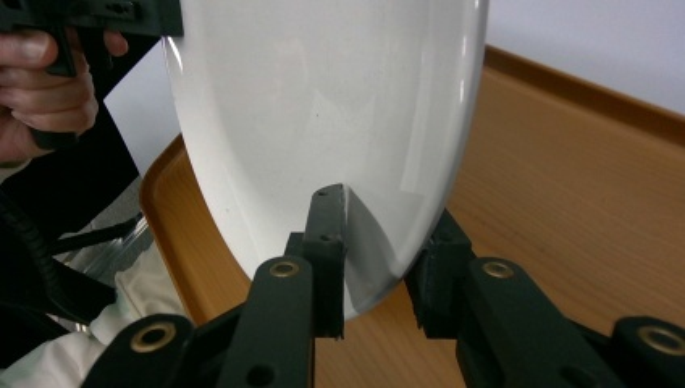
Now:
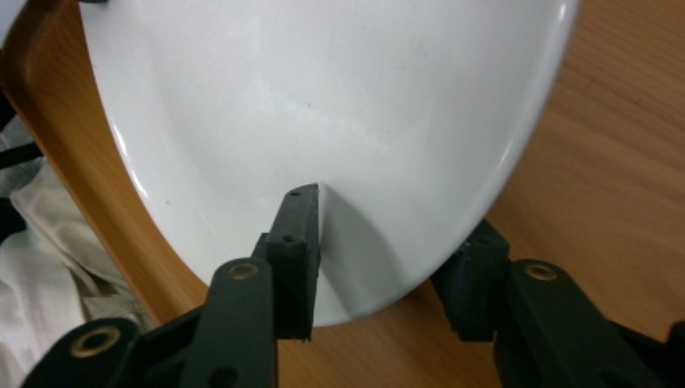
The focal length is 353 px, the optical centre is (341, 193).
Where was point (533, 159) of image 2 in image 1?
hidden
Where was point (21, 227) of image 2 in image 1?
[113, 301]
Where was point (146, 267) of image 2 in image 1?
hidden
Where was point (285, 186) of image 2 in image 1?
hidden
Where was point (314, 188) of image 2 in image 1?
moved
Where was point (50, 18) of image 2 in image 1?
[177, 158]
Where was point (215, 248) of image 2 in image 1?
hidden
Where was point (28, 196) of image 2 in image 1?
[129, 277]
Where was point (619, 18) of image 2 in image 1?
[530, 196]
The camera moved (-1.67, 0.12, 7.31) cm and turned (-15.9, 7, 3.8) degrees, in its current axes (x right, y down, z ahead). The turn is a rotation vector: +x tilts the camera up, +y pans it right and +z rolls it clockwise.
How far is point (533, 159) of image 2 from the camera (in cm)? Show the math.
In image 1: hidden, so can't triangulate
Depth by eye ≈ 11.7 cm
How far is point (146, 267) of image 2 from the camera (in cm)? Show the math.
In image 1: hidden, so can't triangulate
Depth by eye ≈ 16.9 cm
